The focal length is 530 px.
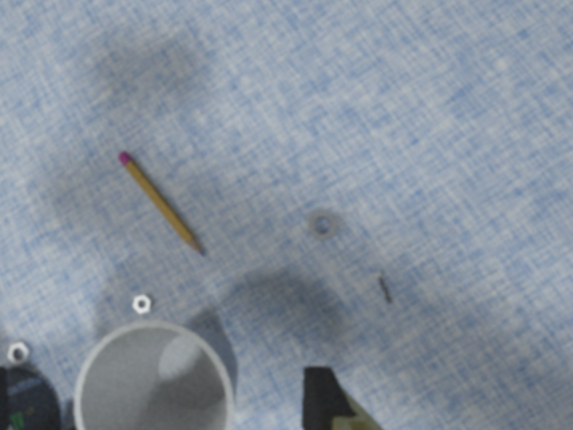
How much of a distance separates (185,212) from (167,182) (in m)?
0.02

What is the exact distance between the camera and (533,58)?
13.16 inches

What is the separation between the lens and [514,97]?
0.33m

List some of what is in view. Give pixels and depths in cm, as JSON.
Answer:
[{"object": "nut", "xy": [148, 304], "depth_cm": 32.3}, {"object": "cup", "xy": [158, 403], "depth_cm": 30.2}, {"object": "bolt", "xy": [379, 275], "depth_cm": 31.9}, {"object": "pencil", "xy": [159, 201], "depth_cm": 32.7}]

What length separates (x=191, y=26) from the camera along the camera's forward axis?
1.139 ft

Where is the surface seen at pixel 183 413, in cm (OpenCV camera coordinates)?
(-6.1, 11.6, 30.9)

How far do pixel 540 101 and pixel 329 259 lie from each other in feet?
0.49

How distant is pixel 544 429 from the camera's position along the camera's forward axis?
311 mm

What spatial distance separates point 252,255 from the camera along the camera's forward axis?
0.33 m

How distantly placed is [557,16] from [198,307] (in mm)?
273

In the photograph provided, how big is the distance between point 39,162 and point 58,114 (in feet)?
0.12

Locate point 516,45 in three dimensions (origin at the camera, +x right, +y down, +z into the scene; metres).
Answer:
(0.133, -0.100, 0.336)

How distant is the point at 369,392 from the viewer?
12.47 inches

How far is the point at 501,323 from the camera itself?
0.32m

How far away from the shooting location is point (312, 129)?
1.101ft
